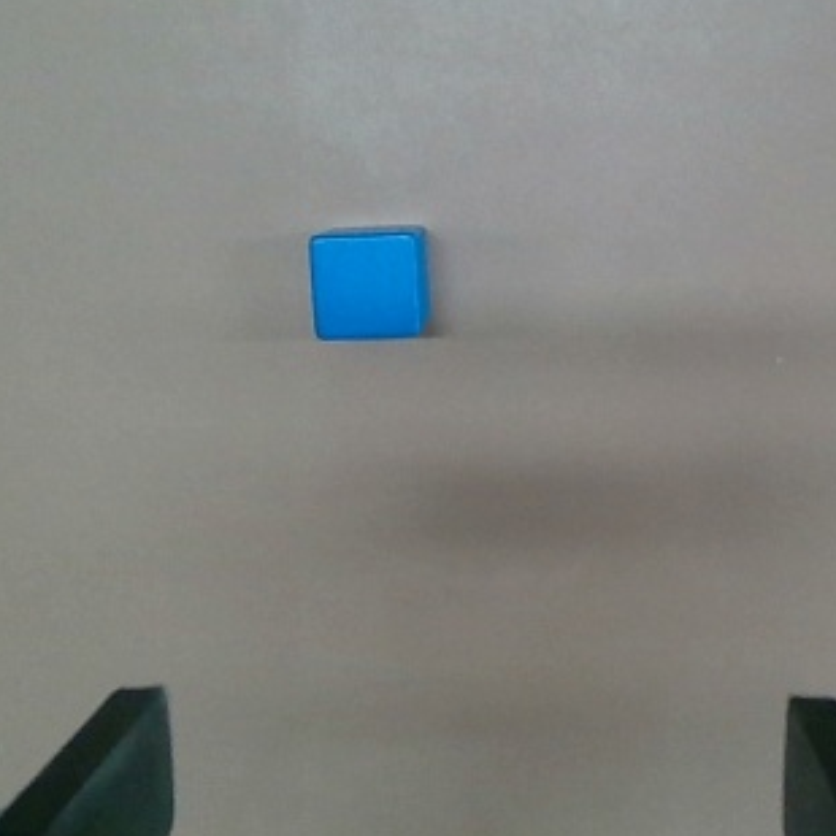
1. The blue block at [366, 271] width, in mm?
55 millimetres
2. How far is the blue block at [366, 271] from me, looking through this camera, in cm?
48.9 centimetres
